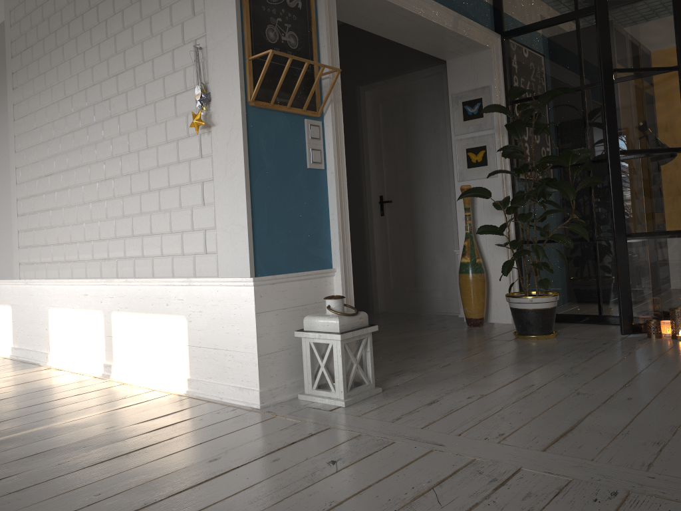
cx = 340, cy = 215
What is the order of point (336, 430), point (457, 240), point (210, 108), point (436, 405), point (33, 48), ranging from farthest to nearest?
point (457, 240)
point (33, 48)
point (210, 108)
point (436, 405)
point (336, 430)

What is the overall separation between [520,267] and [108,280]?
10.2ft

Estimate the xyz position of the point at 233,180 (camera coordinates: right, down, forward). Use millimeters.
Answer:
(-507, -163, 2777)

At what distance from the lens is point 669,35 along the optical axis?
157 inches

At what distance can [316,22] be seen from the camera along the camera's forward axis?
3.20m

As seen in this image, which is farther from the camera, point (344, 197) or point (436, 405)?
point (344, 197)

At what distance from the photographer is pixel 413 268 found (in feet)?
18.8

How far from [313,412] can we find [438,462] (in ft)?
2.55

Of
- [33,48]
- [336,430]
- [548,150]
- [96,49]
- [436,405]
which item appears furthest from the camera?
[548,150]

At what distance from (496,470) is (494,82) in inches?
141

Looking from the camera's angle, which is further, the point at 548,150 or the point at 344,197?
the point at 548,150

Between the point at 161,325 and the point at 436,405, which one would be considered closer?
the point at 436,405

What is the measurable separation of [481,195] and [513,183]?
83cm

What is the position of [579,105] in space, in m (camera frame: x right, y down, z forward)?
(1.82, -0.84, 4.48)

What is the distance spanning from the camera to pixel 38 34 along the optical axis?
4.15 meters

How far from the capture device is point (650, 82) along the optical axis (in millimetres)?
3969

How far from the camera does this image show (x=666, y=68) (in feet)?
13.1

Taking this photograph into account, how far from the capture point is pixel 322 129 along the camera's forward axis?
3174 mm

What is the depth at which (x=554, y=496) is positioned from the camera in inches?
64.2

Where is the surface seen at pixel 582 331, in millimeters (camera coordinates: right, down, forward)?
(1704, 820, 4148)

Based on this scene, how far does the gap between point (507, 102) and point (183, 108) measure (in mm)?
2865

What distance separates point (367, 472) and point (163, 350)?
5.59 ft

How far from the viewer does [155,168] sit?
321 cm
